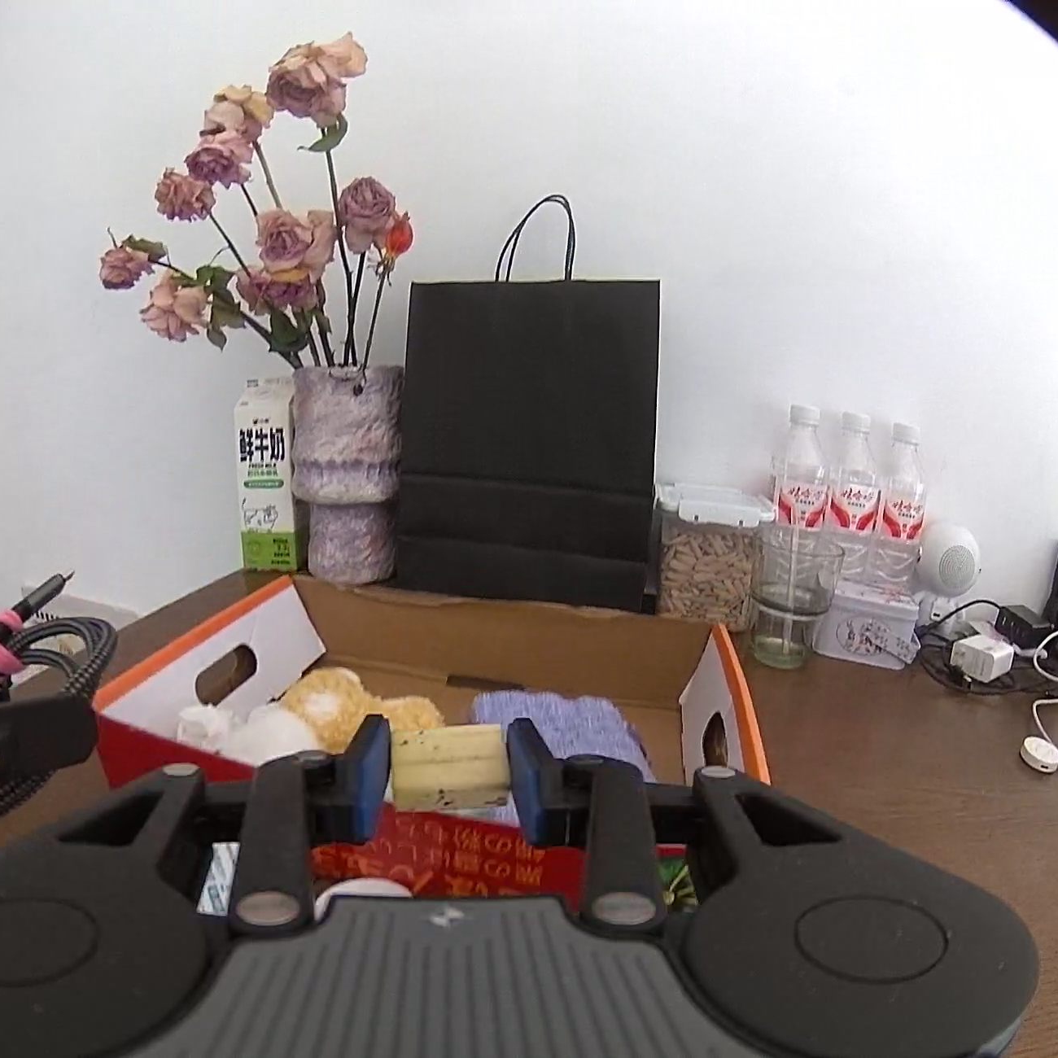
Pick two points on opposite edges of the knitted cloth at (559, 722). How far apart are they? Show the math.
Actual span ≈ 9.6 cm
Opposite edges: (475, 700), (640, 744)
Apparent span = √((640 - 475)² + (744 - 700)²) = 171 px
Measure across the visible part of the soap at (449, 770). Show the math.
Actual span ≈ 1.9 cm
Opposite edges: (446, 726), (452, 810)
Apparent span = √((452 - 446)² + (810 - 726)²) = 84 px
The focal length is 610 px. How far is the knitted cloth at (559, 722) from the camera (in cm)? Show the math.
Depth = focal length · actual span / apparent span = 610 · 9.6 / 171 = 34.2 cm
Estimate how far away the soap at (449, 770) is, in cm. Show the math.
Depth = focal length · actual span / apparent span = 610 · 1.9 / 84 = 13.8 cm
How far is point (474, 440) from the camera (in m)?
0.572
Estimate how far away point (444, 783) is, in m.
0.123
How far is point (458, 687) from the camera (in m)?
0.448
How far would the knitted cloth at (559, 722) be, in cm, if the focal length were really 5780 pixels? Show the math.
Depth = focal length · actual span / apparent span = 5780 · 9.6 / 171 = 324.5 cm
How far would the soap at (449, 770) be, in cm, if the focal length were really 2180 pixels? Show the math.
Depth = focal length · actual span / apparent span = 2180 · 1.9 / 84 = 49.3 cm
